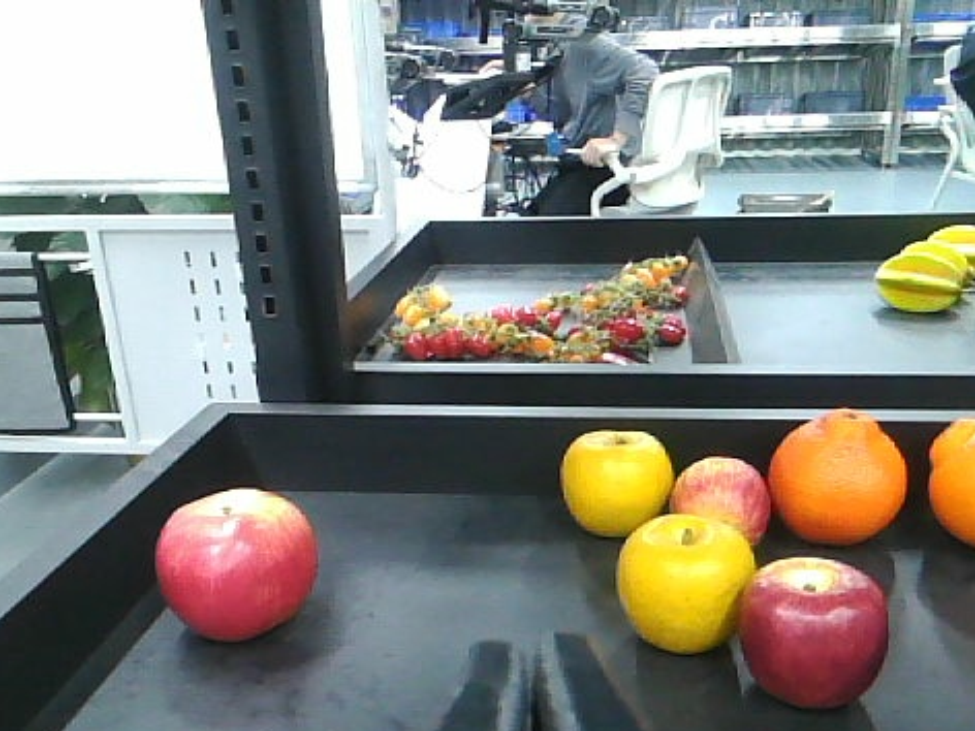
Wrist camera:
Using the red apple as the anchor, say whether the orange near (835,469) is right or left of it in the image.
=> right
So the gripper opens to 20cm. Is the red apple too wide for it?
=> no
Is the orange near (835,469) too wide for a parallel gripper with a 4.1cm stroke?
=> yes
